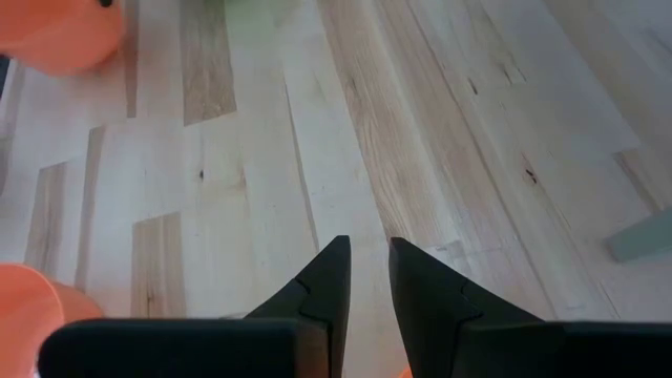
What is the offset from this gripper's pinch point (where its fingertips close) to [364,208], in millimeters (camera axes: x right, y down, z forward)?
(9, -7, 121)

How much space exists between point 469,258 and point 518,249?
0.03 m

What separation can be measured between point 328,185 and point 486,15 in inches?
7.68

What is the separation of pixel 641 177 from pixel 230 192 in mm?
270

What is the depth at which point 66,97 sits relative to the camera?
1.039 ft

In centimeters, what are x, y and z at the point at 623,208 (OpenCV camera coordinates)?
(17.5, 1.0, 20.5)

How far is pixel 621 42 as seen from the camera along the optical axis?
0.818ft

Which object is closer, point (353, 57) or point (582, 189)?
point (582, 189)

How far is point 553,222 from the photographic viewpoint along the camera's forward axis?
208mm

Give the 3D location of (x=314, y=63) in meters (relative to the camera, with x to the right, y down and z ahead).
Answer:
(-0.018, -0.108, 0.286)

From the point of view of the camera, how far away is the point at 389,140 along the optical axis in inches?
9.74

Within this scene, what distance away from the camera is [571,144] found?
0.23 meters

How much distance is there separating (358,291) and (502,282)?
3.34 inches

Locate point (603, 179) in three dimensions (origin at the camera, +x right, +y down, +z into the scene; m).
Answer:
(0.169, -0.008, 0.213)

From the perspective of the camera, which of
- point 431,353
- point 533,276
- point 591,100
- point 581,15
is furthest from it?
point 581,15

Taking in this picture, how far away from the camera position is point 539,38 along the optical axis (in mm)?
262

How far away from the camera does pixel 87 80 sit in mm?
321

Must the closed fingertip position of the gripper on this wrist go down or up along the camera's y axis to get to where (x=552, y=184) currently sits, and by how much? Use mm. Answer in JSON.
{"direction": "up", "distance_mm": 23}

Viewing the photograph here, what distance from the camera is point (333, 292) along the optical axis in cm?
6.9

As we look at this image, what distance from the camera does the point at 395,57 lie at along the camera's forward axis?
27.6 cm

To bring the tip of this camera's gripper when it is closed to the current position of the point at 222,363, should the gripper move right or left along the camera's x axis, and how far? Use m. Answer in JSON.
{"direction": "left", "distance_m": 0.023}

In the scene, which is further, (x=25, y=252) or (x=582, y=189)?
(x=25, y=252)

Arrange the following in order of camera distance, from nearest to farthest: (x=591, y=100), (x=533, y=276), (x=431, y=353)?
(x=431, y=353)
(x=533, y=276)
(x=591, y=100)

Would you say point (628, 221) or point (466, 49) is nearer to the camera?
point (628, 221)

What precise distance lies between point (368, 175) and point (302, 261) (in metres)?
0.07

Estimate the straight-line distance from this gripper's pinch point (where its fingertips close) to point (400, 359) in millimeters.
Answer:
116

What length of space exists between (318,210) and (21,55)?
0.27 meters
